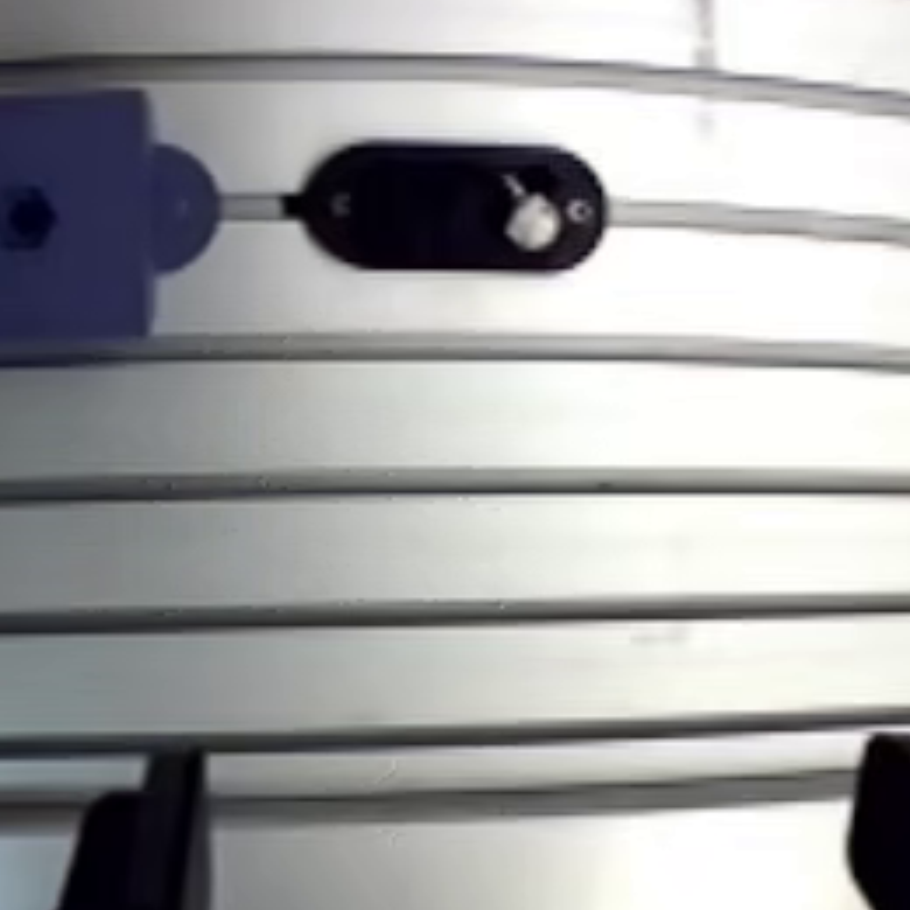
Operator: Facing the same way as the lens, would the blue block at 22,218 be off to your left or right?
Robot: left
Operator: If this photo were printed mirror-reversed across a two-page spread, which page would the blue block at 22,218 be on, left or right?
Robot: right
